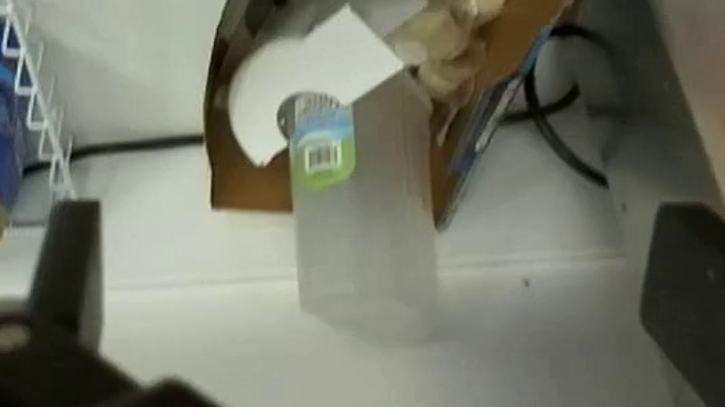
Question: In this image, is the dish rack at pixel (26, 65) over 0.41 m away from the camera? Reply YES or NO.
Answer: YES.

Question: What is the direct line distance between the dish rack at pixel (26, 65) and the open cardboard box at pixel (246, 178)? (Unit: meters)
Answer: 0.225

Question: How far away does pixel (200, 40) sit from the point where this was shot? (Unit: meters)
Answer: 0.841

Question: how far away is the open cardboard box at pixel (246, 178) from the camera in this shot
(Unit: meters)
Answer: 0.889

Question: the depth at pixel (529, 159)? (Unit: meters)
Answer: 0.999

Question: What is the depth value of pixel (147, 97)? (Unit: meters)
Answer: 0.893

Question: From this vantage point, how far off is pixel (312, 304)? (Unit: meters)
Answer: 0.845

